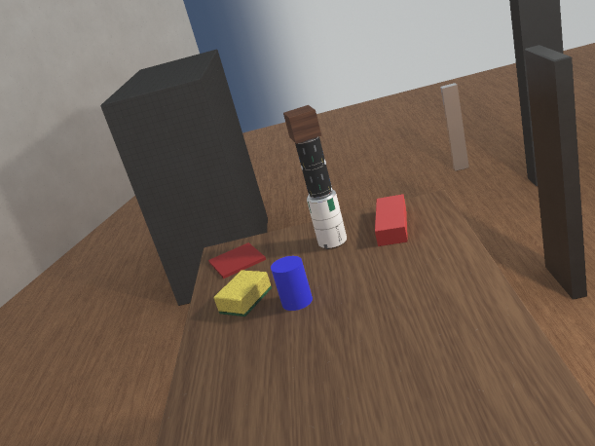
Can you tell how far the cylinder at column 291, row 282 is from the camera? Tell me briefly.
Answer: Maybe 3.8 feet.
the depth at the cube at column 302, row 124? Tell me briefly.
Answer: The camera is 4.1 feet from the cube at column 302, row 124.
what is distance of the spot at pixel column 222, row 184 to the camera
Tell me briefly.
Answer: Somewhere near 8.9 feet.
what depth is the can at column 327, row 221 at
Tell me briefly.
Answer: About 4.4 feet.
Is the spot at pixel column 181, row 314 more remote from the camera than the tile at column 237, row 260? (Y/N)
Answer: Y
